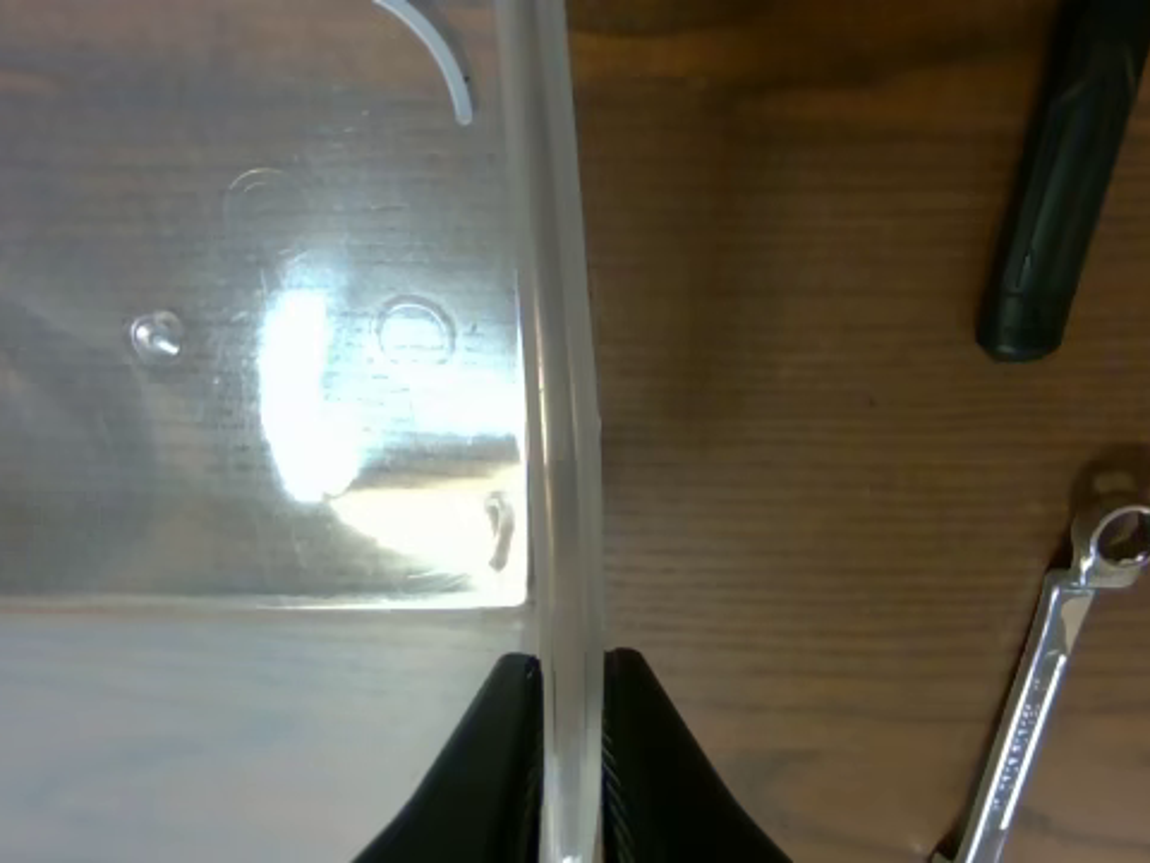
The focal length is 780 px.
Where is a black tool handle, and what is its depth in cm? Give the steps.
Position in the image: (1067, 130)
Opposite edges: (1023, 164), (1106, 188)
Apparent span = sqrt((1106 - 1023)^2 + (188 - 164)^2) = 86 px
Physical span: about 1.6 cm
Distance from the camera = focal length * physical span / apparent span = 780 * 1.6 / 86 = 14.5 cm
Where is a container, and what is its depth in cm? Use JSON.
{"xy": [192, 298], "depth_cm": 17.7}
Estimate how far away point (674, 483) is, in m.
0.20
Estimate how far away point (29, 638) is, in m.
0.23
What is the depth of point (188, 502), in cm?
20.3
